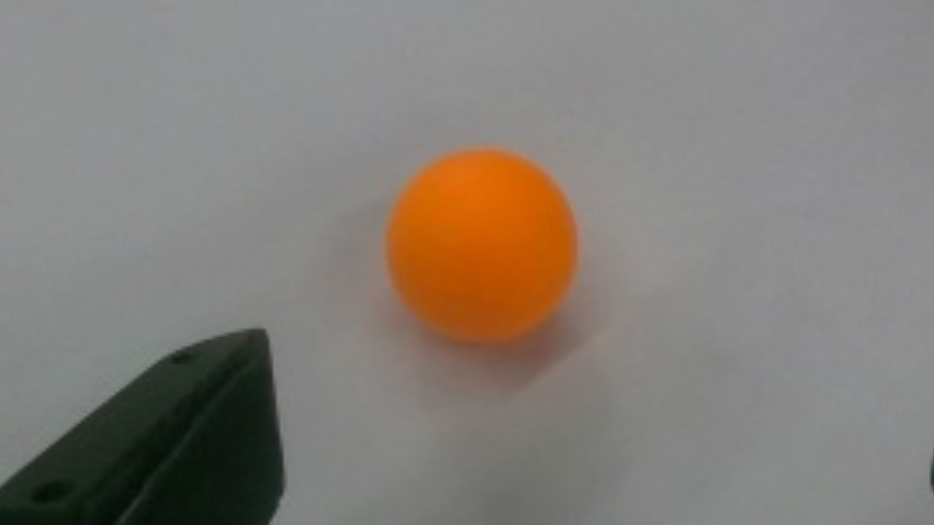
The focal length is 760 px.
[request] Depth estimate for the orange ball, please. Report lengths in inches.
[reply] 5.7 inches.
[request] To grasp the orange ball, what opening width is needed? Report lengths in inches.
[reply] 1.5 inches.
